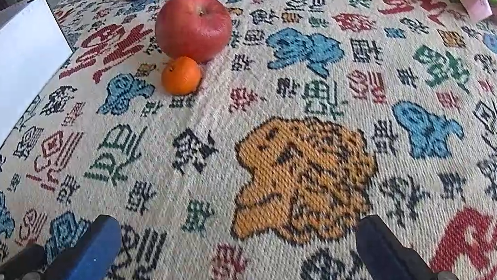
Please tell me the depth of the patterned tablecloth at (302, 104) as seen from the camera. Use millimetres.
209 millimetres.
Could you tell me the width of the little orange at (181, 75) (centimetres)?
3 centimetres.
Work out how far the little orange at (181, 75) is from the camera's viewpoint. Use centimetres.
22 centimetres.
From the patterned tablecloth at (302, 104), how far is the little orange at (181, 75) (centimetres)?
10 centimetres.
